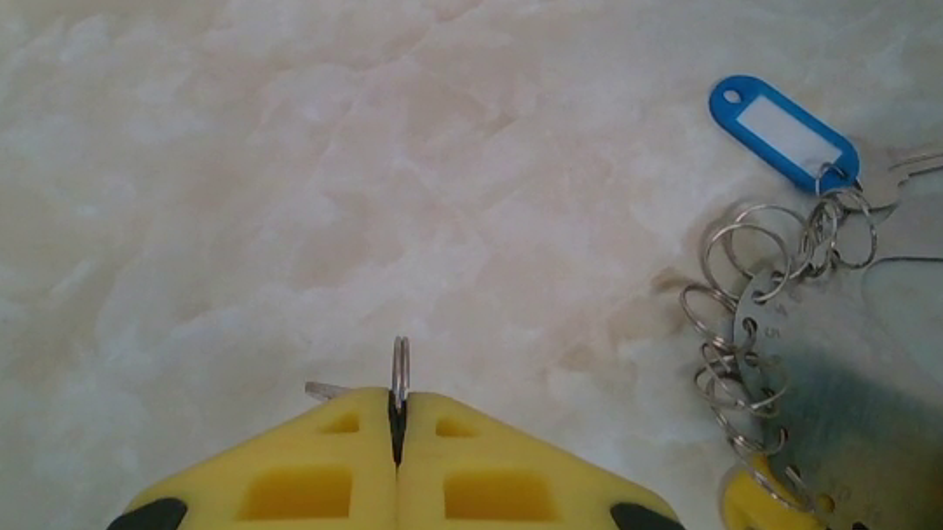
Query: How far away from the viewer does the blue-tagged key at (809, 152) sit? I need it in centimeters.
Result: Approx. 21.2 cm
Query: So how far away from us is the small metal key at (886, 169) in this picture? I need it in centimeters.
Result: Approx. 21.1 cm
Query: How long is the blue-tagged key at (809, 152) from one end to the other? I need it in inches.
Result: Approx. 1.9 in
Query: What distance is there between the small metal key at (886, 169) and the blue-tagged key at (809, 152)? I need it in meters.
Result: Approx. 0.024 m
